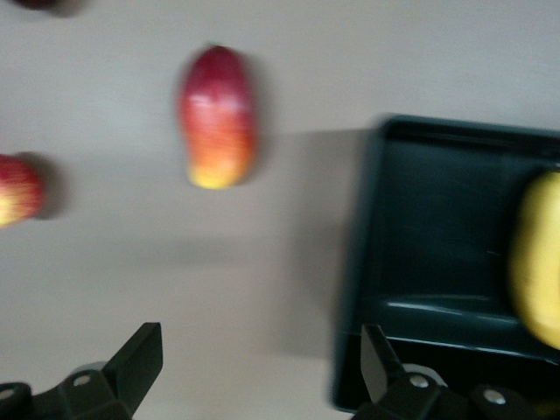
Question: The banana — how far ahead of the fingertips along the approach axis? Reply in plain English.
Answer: The banana is 14.2 centimetres ahead.

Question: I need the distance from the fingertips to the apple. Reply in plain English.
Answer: Looks like 29.0 centimetres.

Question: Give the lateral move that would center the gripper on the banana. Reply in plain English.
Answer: For the banana: 24.4 centimetres right.

